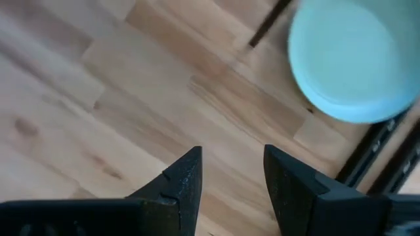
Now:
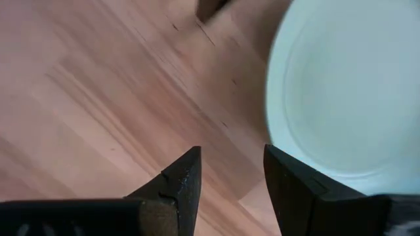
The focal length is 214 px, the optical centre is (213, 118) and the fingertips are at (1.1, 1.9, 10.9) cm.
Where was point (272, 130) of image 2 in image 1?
[306, 93]
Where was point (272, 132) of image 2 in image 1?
[306, 94]
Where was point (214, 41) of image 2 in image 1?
[259, 53]
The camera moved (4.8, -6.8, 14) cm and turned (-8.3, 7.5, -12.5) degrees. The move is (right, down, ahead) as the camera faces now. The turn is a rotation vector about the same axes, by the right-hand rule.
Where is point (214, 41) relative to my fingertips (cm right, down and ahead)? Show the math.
Match in image 1: (259, 53)
Lens distortion: small
With the camera's turn undone = (259, 53) rotated by (8.3, -7.5, 12.5) degrees = (249, 29)
Shift in x = 249 - 214 = 35 px
Pixels from centre = 249 - 213 = 36 px
Depth = (focal length * move right - pixels from centre * move ahead) / shift = (214 * 4.8 - 36 * 14) / 35 = (1027.2 - 504) / 35 = 523.2 / 35 = 14.9 cm
Right of the camera = (x - centre x) * depth / focal length = (214 - 213) * 14.9 / 214 = 0.1 cm
Down from the camera = (y - centre y) * depth / focal length = (41 - 118) * 14.9 / 214 = -5.4 cm
From the fingertips = (right, down, depth) - fingertips = (0.1, -5.4, 14.9) - (1.1, 1.9, 10.9) = (-1.0, -7.3, 4.0) cm
Between the fingers? no
